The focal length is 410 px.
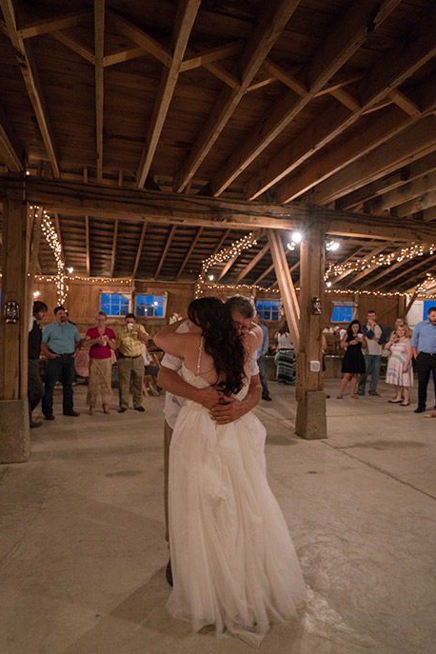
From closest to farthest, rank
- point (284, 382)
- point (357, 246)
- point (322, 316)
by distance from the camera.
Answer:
point (322, 316) < point (284, 382) < point (357, 246)

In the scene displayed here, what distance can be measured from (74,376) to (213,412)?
5682 millimetres

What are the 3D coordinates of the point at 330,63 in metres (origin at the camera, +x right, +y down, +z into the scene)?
(0.83, -1.95, 3.04)

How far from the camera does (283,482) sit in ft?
14.2

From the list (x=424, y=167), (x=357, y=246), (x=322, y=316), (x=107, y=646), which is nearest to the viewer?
(x=107, y=646)

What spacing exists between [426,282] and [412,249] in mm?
5145

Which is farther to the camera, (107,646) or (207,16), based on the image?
(207,16)

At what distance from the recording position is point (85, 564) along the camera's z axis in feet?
9.24

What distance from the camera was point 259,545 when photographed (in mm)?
2216

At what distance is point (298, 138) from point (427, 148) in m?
1.35

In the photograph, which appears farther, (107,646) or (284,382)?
(284,382)

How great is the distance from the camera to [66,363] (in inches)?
281

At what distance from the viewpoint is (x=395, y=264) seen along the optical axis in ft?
51.1

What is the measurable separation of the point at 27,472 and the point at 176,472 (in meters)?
3.04

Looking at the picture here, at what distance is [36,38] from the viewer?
3186 millimetres

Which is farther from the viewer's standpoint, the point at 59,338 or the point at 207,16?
the point at 59,338

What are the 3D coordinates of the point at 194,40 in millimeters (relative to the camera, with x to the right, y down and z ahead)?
(-178, -2192, 3147)

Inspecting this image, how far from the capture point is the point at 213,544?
217cm

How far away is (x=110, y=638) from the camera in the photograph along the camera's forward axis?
2.14 metres

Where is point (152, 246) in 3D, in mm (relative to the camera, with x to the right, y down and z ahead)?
(-2097, -2606, 13304)

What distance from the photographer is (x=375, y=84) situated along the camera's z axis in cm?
338

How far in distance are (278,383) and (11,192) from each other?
29.8ft

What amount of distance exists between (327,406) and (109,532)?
6.29 meters
